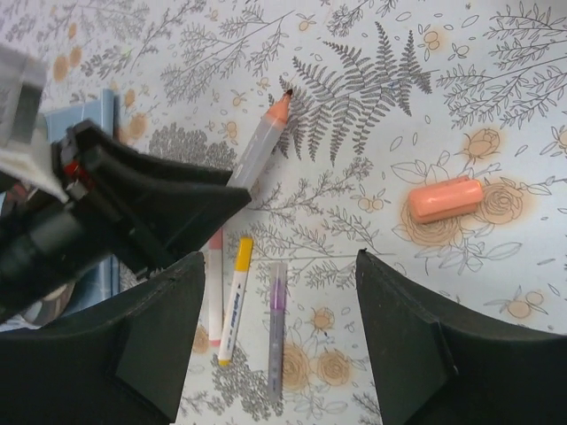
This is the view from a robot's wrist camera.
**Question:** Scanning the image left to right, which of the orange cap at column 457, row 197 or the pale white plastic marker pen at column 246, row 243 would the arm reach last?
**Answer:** the orange cap

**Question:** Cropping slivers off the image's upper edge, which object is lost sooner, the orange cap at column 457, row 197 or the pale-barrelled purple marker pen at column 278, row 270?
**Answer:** the orange cap

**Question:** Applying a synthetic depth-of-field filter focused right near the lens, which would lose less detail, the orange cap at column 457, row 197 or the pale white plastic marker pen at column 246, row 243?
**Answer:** the orange cap

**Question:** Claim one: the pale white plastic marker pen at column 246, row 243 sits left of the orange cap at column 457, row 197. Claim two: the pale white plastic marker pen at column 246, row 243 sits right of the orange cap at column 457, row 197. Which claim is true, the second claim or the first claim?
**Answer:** the first claim

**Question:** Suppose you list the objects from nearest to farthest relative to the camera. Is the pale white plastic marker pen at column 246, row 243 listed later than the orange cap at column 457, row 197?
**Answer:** yes

